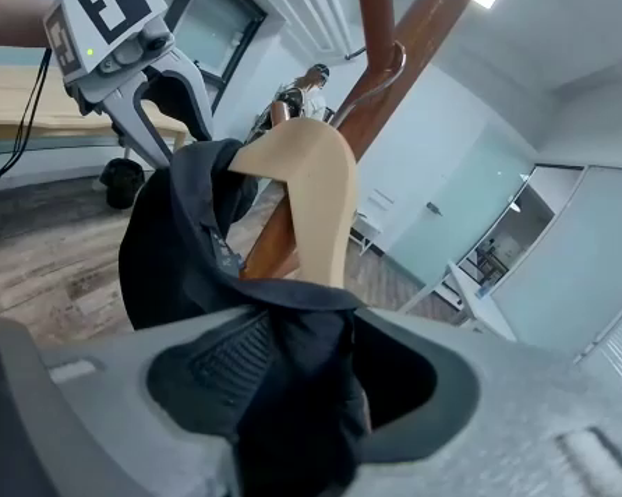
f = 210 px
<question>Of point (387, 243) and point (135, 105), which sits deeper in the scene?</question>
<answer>point (387, 243)</answer>
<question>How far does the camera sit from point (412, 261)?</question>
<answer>2.87 m</answer>
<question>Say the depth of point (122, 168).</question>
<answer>1.06 m</answer>
